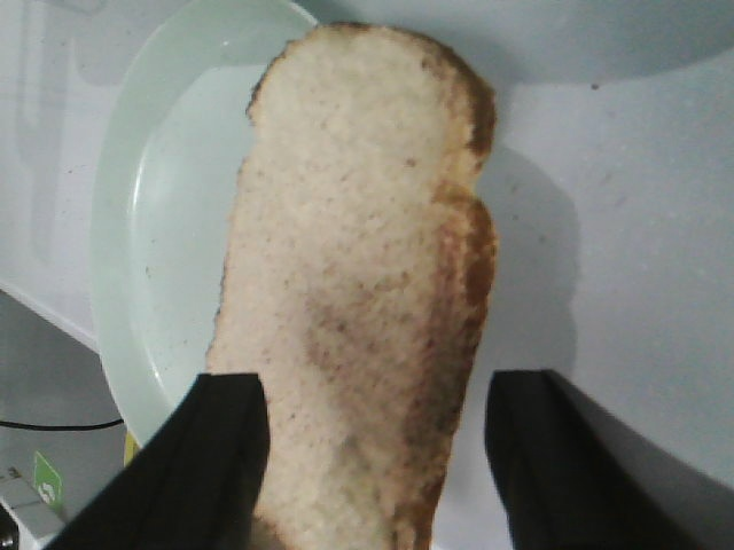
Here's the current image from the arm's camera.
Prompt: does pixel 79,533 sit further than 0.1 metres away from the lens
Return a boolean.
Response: false

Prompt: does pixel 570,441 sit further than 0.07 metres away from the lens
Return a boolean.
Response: true

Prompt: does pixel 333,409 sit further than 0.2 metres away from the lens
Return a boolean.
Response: false

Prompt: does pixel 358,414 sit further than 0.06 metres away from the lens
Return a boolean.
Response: true

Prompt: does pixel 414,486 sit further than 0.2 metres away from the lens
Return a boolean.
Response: false

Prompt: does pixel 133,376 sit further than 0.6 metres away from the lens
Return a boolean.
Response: false

